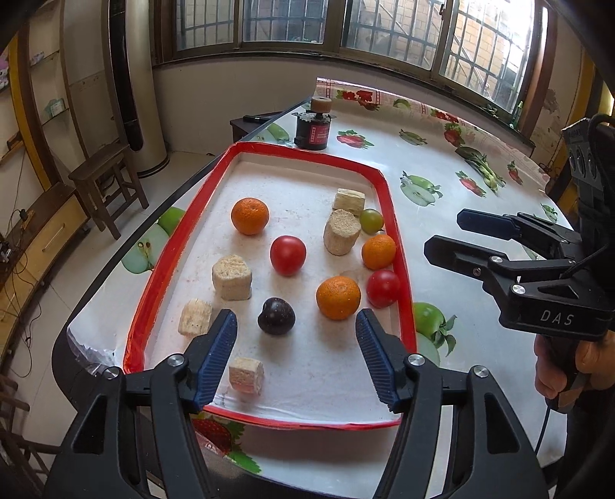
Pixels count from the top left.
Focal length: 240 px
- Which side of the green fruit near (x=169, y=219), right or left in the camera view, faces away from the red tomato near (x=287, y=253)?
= left
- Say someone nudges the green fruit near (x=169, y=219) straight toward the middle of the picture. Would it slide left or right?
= right
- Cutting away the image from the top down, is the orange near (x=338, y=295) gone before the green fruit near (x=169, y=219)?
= no
